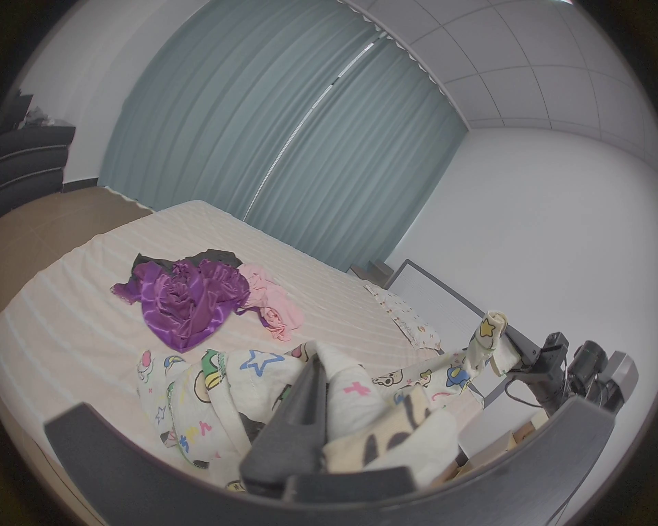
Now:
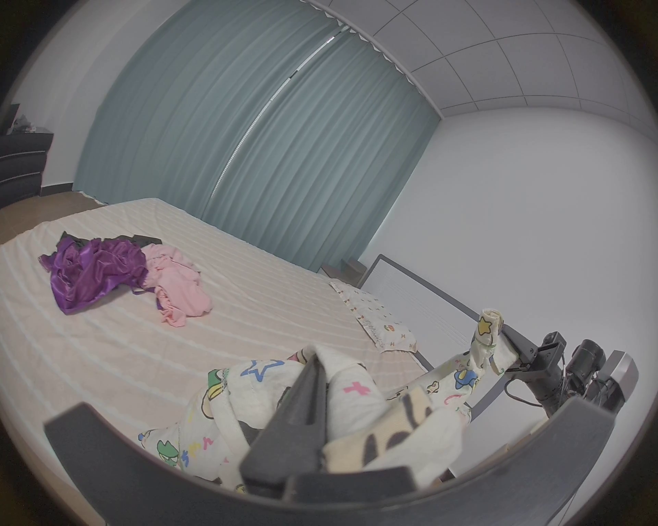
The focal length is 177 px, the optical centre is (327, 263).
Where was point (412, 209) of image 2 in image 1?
[438, 219]
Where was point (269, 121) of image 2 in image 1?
[311, 128]
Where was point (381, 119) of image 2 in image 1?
[414, 130]
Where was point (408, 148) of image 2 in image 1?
[437, 158]
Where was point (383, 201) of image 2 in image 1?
[411, 208]
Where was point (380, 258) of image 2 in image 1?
[407, 263]
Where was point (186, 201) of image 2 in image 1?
[228, 204]
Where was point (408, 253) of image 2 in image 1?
[434, 260]
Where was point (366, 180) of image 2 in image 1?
[398, 189]
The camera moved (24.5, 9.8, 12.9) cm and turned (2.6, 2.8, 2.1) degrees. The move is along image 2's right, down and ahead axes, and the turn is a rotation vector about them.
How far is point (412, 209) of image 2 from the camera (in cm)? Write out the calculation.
In image 1: (438, 219)
Lens distortion: too large to triangulate
Estimated depth ≈ 164.1 cm
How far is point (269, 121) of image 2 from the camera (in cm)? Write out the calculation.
In image 1: (311, 128)
Lens distortion: too large to triangulate
Estimated depth ≈ 121.0 cm
